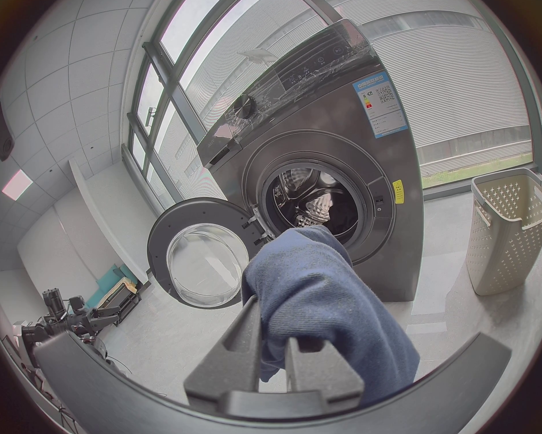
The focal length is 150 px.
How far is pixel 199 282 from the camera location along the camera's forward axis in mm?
489

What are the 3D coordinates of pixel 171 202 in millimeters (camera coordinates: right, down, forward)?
(-2032, -302, 2686)

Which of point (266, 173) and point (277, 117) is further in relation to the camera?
point (266, 173)

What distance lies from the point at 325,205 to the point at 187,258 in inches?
24.62

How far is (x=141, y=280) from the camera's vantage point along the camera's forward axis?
2.108 meters

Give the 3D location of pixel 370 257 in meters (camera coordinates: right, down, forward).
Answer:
(0.292, 0.117, 0.380)

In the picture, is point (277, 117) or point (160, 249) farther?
point (160, 249)

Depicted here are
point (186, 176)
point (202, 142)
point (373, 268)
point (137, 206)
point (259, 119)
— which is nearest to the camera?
point (259, 119)

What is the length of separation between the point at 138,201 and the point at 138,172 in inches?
27.38

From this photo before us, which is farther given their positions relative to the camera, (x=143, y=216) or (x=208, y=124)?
(x=143, y=216)

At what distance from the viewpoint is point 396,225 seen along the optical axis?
292 millimetres

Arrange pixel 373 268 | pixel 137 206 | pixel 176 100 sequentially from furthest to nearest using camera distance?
pixel 137 206 → pixel 176 100 → pixel 373 268

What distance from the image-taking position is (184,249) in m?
0.452

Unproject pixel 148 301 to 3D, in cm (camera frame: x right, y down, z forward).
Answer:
(-175.4, 121.8, 158.2)

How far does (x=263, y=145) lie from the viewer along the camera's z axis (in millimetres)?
358

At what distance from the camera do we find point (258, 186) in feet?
1.511

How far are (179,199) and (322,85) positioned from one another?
281.2 centimetres

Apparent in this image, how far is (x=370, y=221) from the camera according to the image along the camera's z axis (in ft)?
1.084

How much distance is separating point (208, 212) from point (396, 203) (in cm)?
51.5

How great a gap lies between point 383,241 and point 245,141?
0.452m

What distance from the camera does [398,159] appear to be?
22.1 cm

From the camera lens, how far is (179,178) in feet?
7.092

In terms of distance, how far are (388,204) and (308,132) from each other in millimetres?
240
